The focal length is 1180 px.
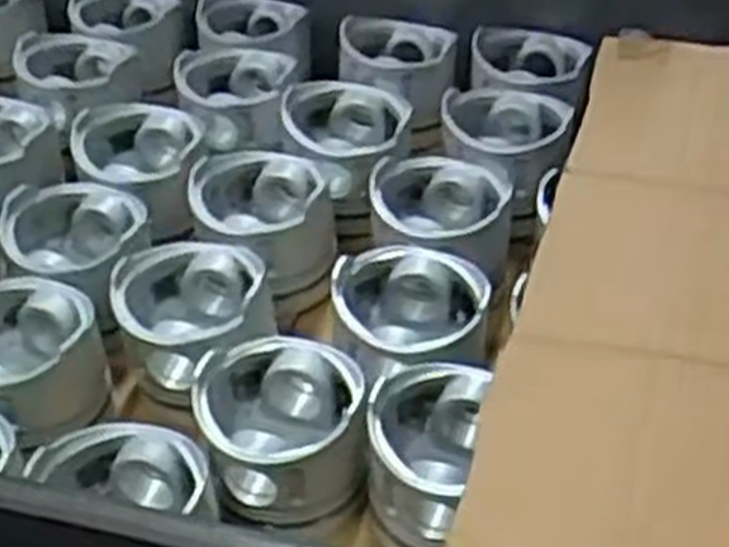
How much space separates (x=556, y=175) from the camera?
875 millimetres

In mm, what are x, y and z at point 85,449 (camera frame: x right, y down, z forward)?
(-166, 105, 703)

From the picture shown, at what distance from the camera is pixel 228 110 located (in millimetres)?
985

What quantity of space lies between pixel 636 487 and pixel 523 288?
14.9cm

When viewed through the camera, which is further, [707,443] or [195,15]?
[195,15]

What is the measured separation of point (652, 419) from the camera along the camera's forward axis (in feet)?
2.432

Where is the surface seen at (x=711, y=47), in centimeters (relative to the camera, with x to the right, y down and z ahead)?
(28.8, -18.8, 98.4)

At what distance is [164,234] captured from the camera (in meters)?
0.943

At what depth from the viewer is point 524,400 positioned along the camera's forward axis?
734 mm

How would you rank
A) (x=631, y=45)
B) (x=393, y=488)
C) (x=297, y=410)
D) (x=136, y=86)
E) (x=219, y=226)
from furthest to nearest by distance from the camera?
(x=136, y=86), (x=631, y=45), (x=219, y=226), (x=297, y=410), (x=393, y=488)

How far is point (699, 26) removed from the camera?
3.395 feet

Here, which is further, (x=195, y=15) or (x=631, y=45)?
(x=195, y=15)

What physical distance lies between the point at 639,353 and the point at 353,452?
0.615 feet

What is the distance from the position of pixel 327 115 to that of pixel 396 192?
4.68 inches

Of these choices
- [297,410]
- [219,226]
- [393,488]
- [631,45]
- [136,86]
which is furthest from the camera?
[136,86]

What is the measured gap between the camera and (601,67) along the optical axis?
0.964 meters

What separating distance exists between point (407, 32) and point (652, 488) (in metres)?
0.512

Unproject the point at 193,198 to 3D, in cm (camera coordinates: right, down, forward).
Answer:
(-12.8, -5.6, 89.0)

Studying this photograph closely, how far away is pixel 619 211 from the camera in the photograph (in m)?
0.857

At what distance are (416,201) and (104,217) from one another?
23.9 centimetres

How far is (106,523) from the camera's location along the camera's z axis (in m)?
0.538

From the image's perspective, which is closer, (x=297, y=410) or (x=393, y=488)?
(x=393, y=488)

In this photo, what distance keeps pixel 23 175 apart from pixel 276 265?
8.21 inches
